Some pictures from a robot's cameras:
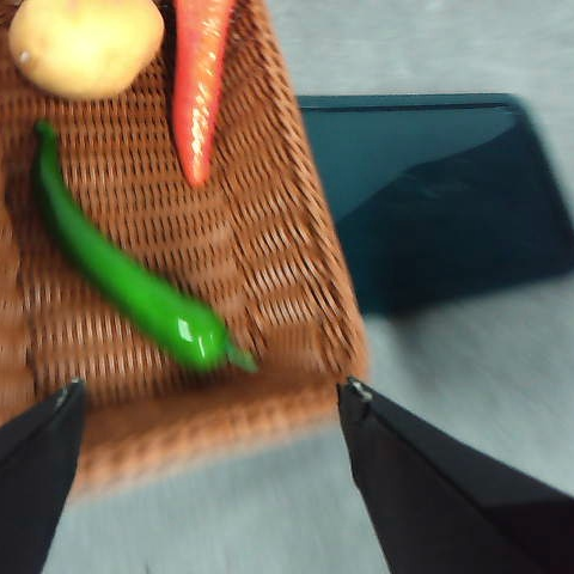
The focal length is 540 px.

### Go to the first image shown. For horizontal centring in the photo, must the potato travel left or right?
Right

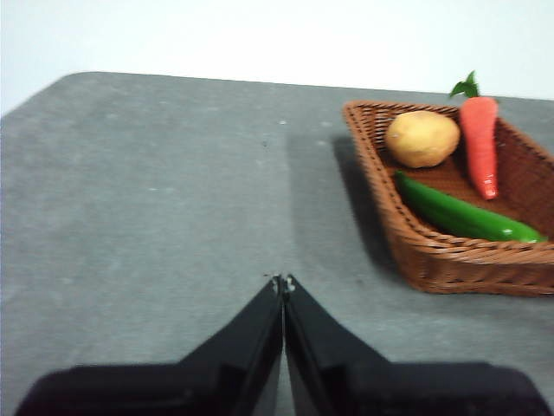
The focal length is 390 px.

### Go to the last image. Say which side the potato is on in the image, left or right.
Right

